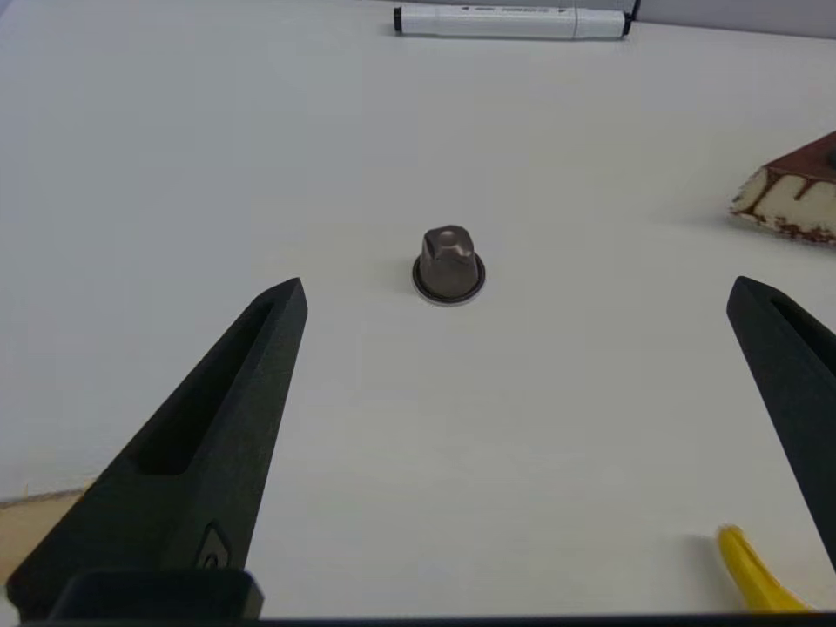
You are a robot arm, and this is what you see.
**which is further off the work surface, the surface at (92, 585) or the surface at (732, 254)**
surface at (92, 585)

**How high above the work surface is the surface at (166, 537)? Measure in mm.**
159

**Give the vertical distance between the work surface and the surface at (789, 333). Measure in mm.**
145

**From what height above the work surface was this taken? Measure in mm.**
229

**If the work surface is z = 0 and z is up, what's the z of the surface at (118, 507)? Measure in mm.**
156

